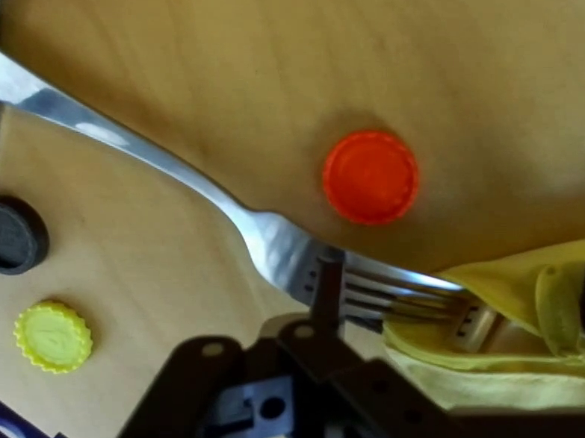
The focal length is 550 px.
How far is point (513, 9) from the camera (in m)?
0.160
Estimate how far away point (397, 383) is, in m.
0.094
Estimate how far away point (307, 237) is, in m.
0.188
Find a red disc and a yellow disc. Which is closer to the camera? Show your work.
Red disc: at (370, 177), depth ≈ 18.0 cm
Yellow disc: at (53, 336), depth ≈ 22.8 cm
Comparison: 18.0 < 22.8
Answer: red disc
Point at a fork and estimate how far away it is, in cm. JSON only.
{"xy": [139, 149], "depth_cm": 19.3}
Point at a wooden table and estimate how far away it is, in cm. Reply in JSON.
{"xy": [557, 83], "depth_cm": 16.4}
